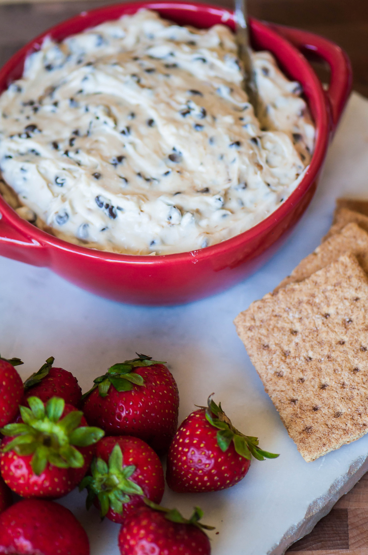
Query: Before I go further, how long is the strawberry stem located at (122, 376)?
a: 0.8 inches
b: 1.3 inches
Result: b: 1.3 inches
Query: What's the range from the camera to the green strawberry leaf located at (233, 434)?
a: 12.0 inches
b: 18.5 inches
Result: a: 12.0 inches
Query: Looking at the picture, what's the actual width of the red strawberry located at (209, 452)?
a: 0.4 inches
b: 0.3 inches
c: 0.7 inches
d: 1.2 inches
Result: d: 1.2 inches
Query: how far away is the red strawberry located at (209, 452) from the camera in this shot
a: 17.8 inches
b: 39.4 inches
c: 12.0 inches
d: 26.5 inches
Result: c: 12.0 inches
